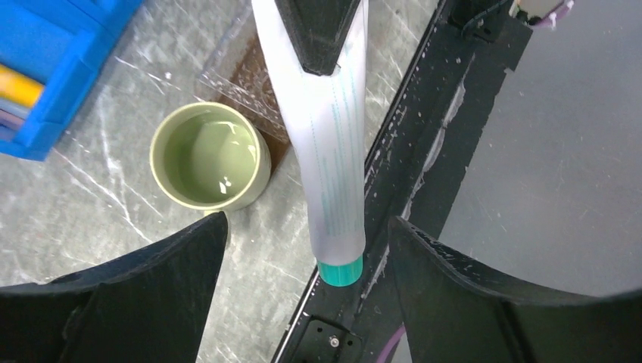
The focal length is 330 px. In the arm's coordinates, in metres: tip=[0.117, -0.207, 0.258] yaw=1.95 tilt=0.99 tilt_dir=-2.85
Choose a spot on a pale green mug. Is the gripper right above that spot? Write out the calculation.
Pale green mug: at (210, 164)
Going straight down, the gripper lands at: (303, 221)
Gap right in the picture ≈ -0.087 m
Gap up in the picture ≈ 0.057 m
Picture right, in the arm's axes = (cos(yaw), sin(yaw)) = (cos(1.95), sin(1.95)) = (-0.370, 0.929)
Picture up, in the arm's axes = (-sin(yaw), cos(yaw)) = (-0.929, -0.370)
Move = gap right × picture right + gap up × picture up = -0.087 × (-0.370, 0.929) + 0.057 × (-0.929, -0.370) = (-0.021, -0.102) m
New position = tip + move = (0.117, -0.207) + (-0.021, -0.102) = (0.096, -0.309) m
Length of the move = √((-0.021)² + (-0.102)²) = 0.104 m
Lined up (within 0.02 m)? 0.104 ≥ 0.02, so no
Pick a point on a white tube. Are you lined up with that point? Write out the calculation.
White tube: at (322, 101)
Going straight down, the gripper lands at: (303, 221)
Gap right in the picture ≈ 0.003 m
Gap up in the picture ≈ 0.049 m
Picture right, in the arm's axes = (cos(yaw), sin(yaw)) = (cos(1.95), sin(1.95)) = (-0.370, 0.929)
Picture up, in the arm's axes = (-sin(yaw), cos(yaw)) = (-0.929, -0.370)
Move = gap right × picture right + gap up × picture up = 0.003 × (-0.370, 0.929) + 0.049 × (-0.929, -0.370) = (-0.047, -0.015) m
New position = tip + move = (0.117, -0.207) + (-0.047, -0.015) = (0.070, -0.222) m
Length of the move = √((-0.047)² + (-0.015)²) = 0.049 m
Lined up (within 0.02 m)? 0.049 ≥ 0.02, so no
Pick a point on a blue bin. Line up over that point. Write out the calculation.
Blue bin: at (59, 33)
Going straight down, the gripper lands at: (303, 221)
Gap right in the picture ≈ -0.265 m
Gap up in the picture ≈ 0.206 m
Picture right, in the arm's axes = (cos(yaw), sin(yaw)) = (cos(1.95), sin(1.95)) = (-0.370, 0.929)
Picture up, in the arm's axes = (-sin(yaw), cos(yaw)) = (-0.929, -0.370)
Move = gap right × picture right + gap up × picture up = -0.265 × (-0.370, 0.929) + 0.206 × (-0.929, -0.370) = (-0.093, -0.322) m
New position = tip + move = (0.117, -0.207) + (-0.093, -0.322) = (0.024, -0.529) m
Length of the move = √((-0.093)² + (-0.322)²) = 0.335 m
Lined up already (within 0.02 m)? 0.335 ≥ 0.02, so no
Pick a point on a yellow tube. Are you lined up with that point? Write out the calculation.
Yellow tube: at (20, 90)
Going straight down, the gripper lands at: (303, 221)
Gap right in the picture ≈ -0.283 m
Gap up in the picture ≈ 0.130 m
Picture right, in the arm's axes = (cos(yaw), sin(yaw)) = (cos(1.95), sin(1.95)) = (-0.370, 0.929)
Picture up, in the arm's axes = (-sin(yaw), cos(yaw)) = (-0.929, -0.370)
Move = gap right × picture right + gap up × picture up = -0.283 × (-0.370, 0.929) + 0.130 × (-0.929, -0.370) = (-0.016, -0.311) m
New position = tip + move = (0.117, -0.207) + (-0.016, -0.311) = (0.101, -0.518) m
Length of the move = √((-0.016)² + (-0.311)²) = 0.311 m
Lined up (within 0.02 m)? 0.311 ≥ 0.02, so no
